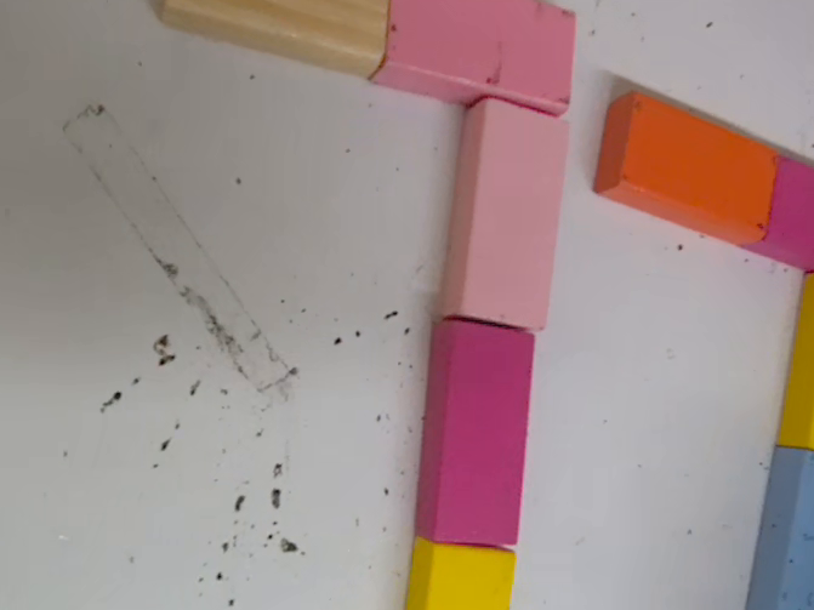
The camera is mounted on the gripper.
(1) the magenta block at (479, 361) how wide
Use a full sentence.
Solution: Measured across, the magenta block at (479, 361) comes to 1.2 inches.
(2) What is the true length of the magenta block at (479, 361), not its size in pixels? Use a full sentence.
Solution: The span of the magenta block at (479, 361) along its longest direction is 2.4 inches.
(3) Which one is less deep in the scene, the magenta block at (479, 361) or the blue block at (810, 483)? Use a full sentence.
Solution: Of the magenta block at (479, 361) and the blue block at (810, 483), the camera is closer to the magenta block.
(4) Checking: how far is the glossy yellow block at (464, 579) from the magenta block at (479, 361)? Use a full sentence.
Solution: distance from the glossy yellow block at (464, 579) to the magenta block at (479, 361) is roughly 2.4 inches
